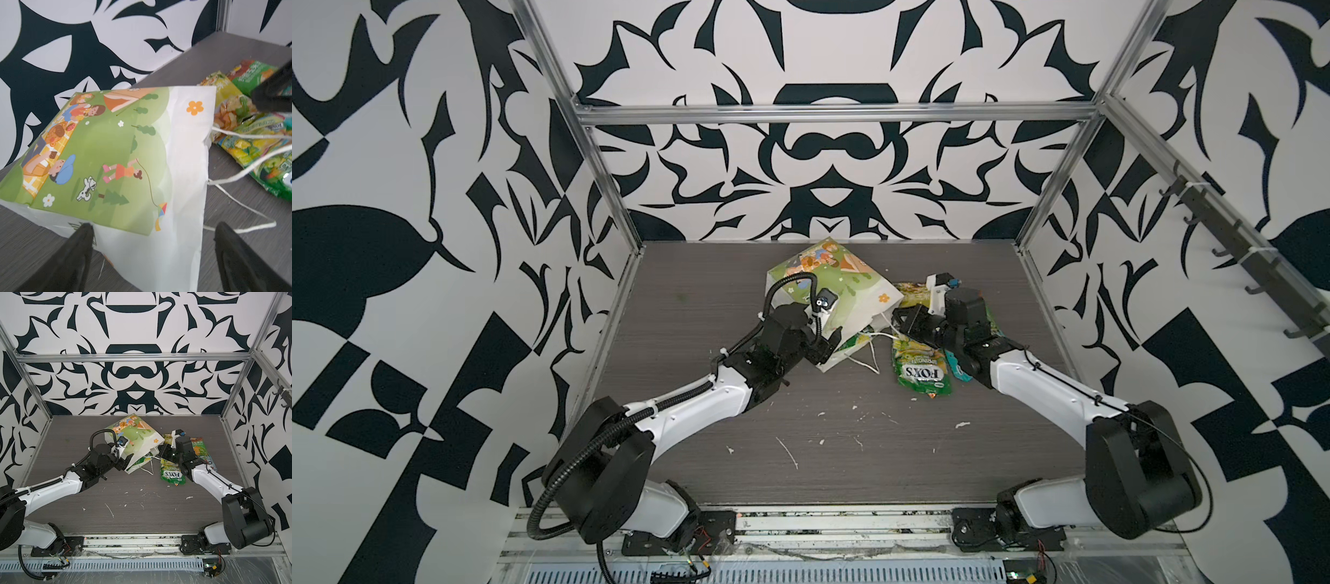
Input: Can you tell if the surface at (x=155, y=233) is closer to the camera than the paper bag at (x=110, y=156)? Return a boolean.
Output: true
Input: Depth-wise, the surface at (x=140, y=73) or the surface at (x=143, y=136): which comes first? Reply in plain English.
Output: The surface at (x=143, y=136) is nearer the lens.
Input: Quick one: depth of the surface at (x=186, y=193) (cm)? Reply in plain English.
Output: Roughly 20.0 cm from the viewpoint.
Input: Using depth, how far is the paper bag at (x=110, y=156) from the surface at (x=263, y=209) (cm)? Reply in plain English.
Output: I get 23.8 cm.
